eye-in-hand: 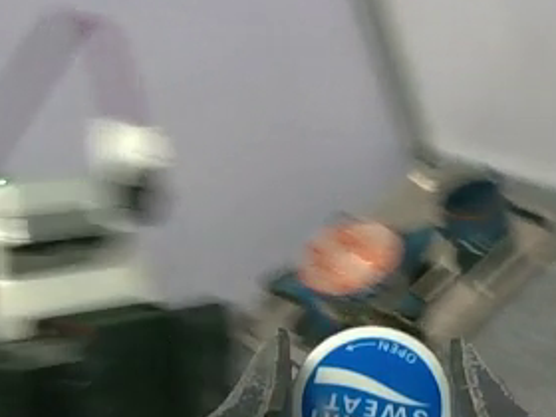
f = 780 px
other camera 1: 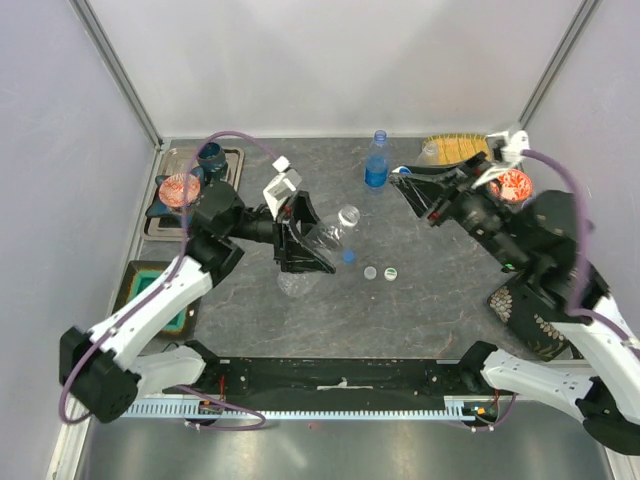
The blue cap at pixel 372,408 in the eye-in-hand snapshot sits 13 cm from the camera.
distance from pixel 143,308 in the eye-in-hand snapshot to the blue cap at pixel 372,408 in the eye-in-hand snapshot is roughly 19 cm
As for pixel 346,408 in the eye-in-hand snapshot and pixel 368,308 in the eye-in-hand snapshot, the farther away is pixel 368,308 in the eye-in-hand snapshot.
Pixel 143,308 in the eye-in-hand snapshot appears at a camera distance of 31 cm.
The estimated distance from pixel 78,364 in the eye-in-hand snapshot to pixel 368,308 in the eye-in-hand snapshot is 57 cm.
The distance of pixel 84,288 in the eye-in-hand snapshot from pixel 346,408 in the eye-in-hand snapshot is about 19 cm.
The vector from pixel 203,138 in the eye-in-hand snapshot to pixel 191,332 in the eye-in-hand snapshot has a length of 65 cm.
